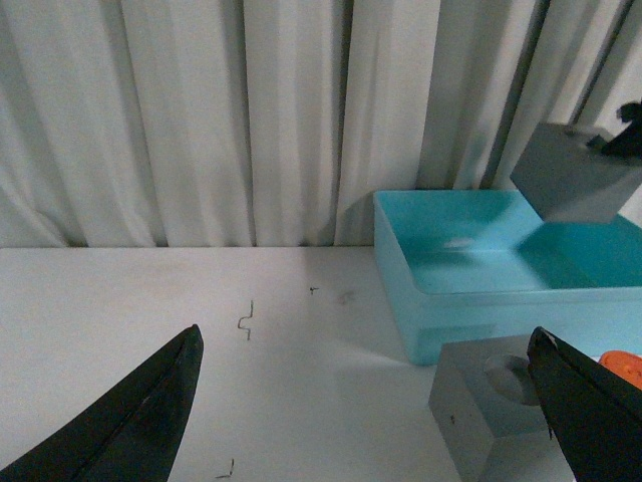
(1) How far must I translate sideways so my jaws align with the round-recess cube at (x=492, y=403)?
Solution: For the round-recess cube at (x=492, y=403): 11.8 centimetres to the right.
(2) How far ahead, along the approach direction, is the round-recess cube at (x=492, y=403) from the gripper fingers?
Solution: Approx. 11.9 centimetres.
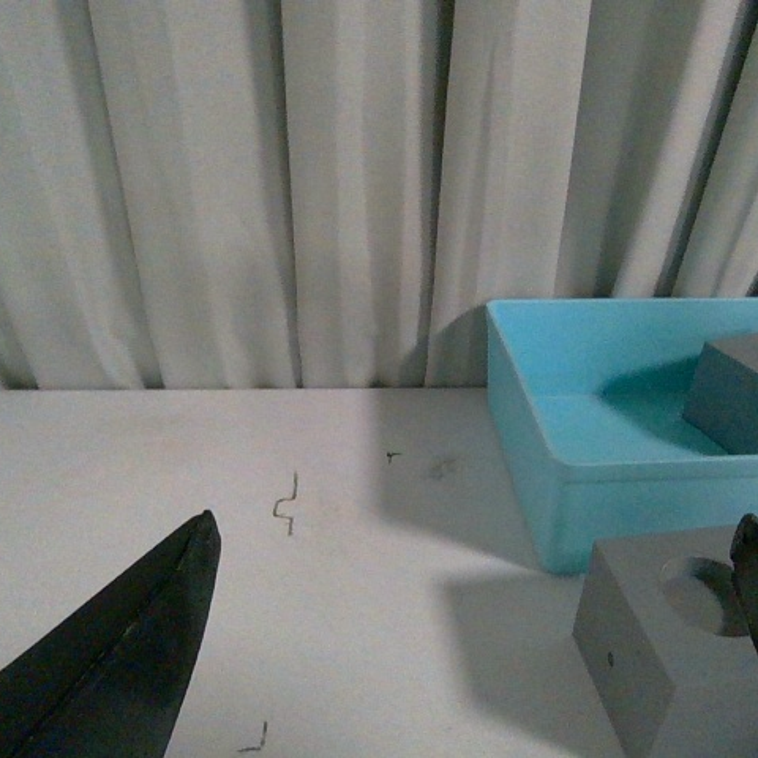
(3) How far must I translate sideways so my jaws align with the round-recess cube at (x=675, y=648)?
Solution: For the round-recess cube at (x=675, y=648): 11.5 centimetres to the right.
(4) How far ahead, along the approach direction, is the round-recess cube at (x=675, y=648) from the gripper fingers?
Solution: Approx. 11.1 centimetres.
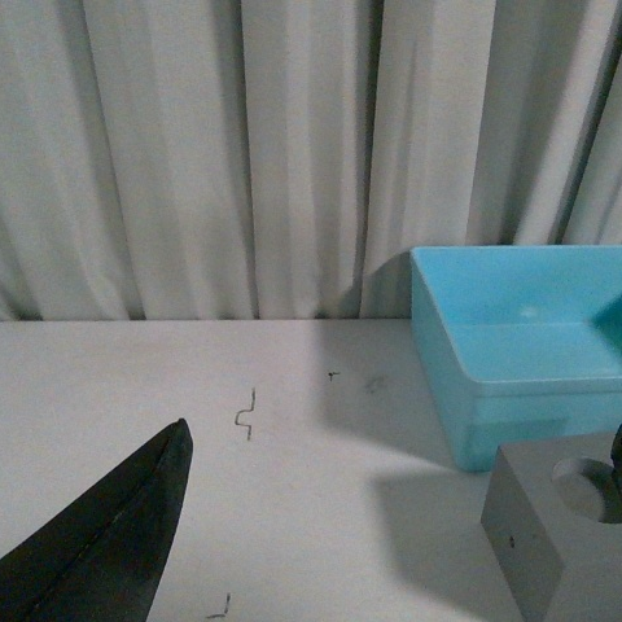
(5) How far must I translate sideways so my jaws align with the round-recess cube at (x=565, y=543)?
Solution: For the round-recess cube at (x=565, y=543): 11.2 centimetres to the right.
(6) How far ahead, along the approach direction, is the round-recess cube at (x=565, y=543) from the gripper fingers?
Solution: Approx. 10.3 centimetres.
